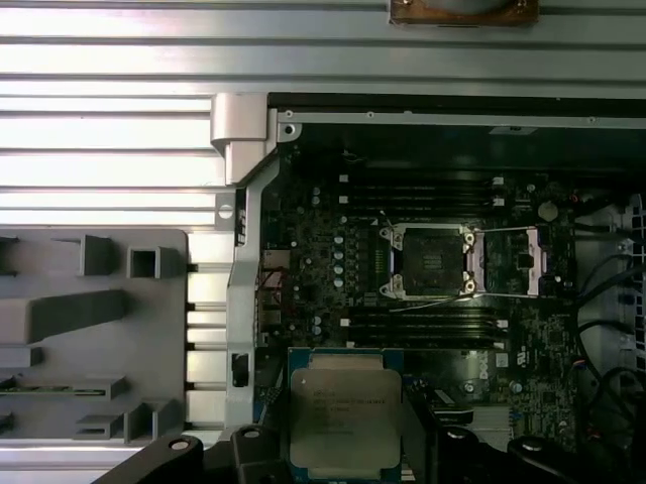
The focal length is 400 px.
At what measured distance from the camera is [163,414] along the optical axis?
1.204 feet

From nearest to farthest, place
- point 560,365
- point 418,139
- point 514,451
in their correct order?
1. point 514,451
2. point 418,139
3. point 560,365

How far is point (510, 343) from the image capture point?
388mm

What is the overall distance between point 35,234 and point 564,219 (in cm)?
53.2

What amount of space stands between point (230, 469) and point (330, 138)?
9.29 inches

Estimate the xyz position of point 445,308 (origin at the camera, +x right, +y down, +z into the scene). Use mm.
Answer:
(120, 59, 386)

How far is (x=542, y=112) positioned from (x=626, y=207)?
243 millimetres

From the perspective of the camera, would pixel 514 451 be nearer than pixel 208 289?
Yes

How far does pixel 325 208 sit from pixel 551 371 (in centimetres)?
27.2

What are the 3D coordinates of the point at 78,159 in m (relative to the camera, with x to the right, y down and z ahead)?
(-0.253, -0.091, 0.411)

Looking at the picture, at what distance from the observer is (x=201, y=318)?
0.40 m

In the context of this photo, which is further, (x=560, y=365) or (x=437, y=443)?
(x=560, y=365)

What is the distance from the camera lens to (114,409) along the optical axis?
1.283ft

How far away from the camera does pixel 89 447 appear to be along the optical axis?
15.42 inches

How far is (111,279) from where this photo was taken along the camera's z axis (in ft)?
1.31

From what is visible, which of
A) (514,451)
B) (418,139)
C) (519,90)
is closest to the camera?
(514,451)

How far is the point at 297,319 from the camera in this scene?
38.3cm

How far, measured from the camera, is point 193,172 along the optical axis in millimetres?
411

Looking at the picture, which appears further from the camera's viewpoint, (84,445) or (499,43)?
(499,43)

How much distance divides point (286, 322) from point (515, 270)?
0.752 feet

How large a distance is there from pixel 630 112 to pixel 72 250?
0.48 metres

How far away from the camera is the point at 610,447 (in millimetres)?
374

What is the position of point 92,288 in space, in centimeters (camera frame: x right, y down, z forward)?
(-23.0, 4.2, 39.8)
